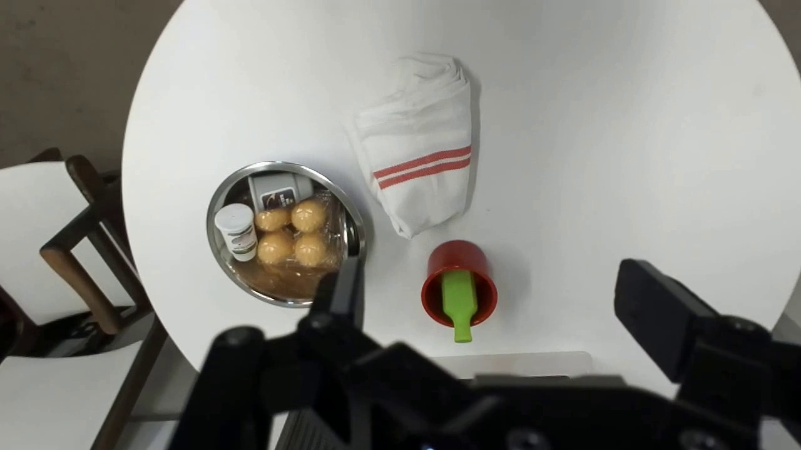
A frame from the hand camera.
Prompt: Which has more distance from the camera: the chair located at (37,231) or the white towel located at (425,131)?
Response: chair

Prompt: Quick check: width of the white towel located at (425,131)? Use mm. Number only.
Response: 142

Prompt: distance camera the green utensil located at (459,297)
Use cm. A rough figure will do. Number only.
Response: 54

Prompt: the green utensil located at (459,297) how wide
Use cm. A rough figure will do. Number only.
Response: 4

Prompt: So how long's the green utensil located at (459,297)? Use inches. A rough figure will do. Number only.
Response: 3

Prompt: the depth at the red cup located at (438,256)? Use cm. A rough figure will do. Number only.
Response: 58

